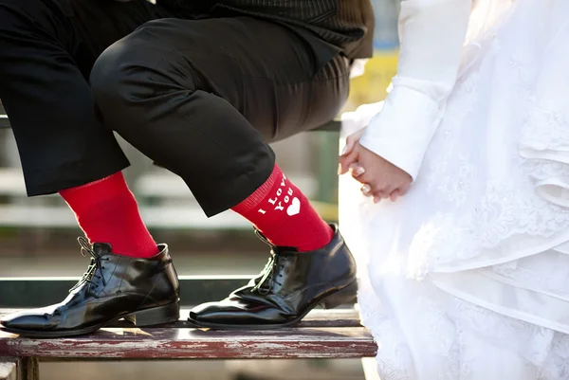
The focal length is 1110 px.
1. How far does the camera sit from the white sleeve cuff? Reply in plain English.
Roughly 1.81 m from the viewpoint.
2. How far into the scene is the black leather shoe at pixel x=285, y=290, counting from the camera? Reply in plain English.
Its depth is about 1.87 m.
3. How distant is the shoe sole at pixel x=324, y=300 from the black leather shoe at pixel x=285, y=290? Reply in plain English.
Approximately 0.09 m.
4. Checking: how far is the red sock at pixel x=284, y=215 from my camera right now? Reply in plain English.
Approximately 1.84 m.
